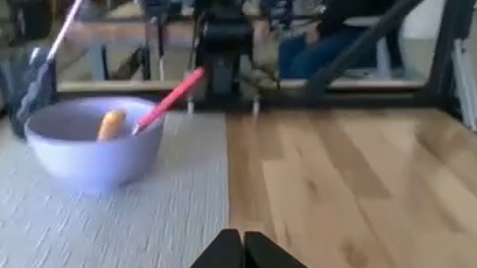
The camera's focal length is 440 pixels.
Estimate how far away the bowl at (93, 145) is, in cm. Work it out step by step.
Real span ≈ 13.7 cm
Opposite edges: (31, 147), (161, 140)
Span in the image = √((161 - 31)² + (147 - 140)²) = 130 px
Depth = focal length · real span / span in the image = 440 · 13.7 / 130 = 46.4 cm
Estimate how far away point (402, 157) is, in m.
0.565
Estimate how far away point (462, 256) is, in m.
0.383
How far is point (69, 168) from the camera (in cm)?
45.4
